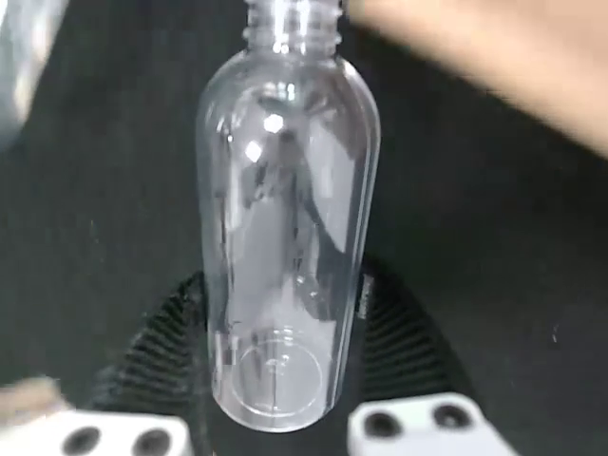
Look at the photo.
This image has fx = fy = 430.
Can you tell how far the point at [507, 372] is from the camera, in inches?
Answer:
Around 5.7 in
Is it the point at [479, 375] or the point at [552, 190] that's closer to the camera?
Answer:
The point at [552, 190]
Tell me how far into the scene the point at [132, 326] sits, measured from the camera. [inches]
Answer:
Around 5.8 in
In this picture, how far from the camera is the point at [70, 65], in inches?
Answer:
Around 4.2 in
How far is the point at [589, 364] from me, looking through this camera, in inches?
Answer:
Around 5.6 in
